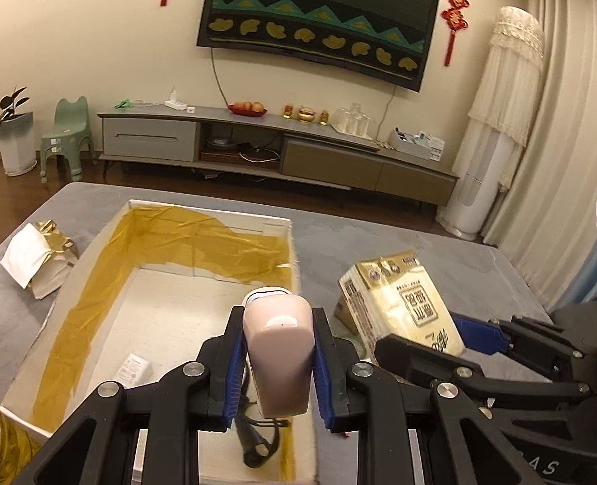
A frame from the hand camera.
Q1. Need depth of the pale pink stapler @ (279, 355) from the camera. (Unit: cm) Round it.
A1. about 9 cm

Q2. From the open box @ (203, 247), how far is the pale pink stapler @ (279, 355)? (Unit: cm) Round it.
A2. about 31 cm

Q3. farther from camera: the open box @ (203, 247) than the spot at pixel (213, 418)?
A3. yep

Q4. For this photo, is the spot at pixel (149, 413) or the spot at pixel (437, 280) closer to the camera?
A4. the spot at pixel (149, 413)

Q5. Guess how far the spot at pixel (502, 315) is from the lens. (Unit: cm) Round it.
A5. about 49 cm

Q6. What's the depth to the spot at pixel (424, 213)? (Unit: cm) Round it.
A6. about 202 cm

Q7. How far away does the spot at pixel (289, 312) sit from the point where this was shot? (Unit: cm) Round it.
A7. about 9 cm

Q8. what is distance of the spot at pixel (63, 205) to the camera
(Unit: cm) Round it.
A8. about 47 cm

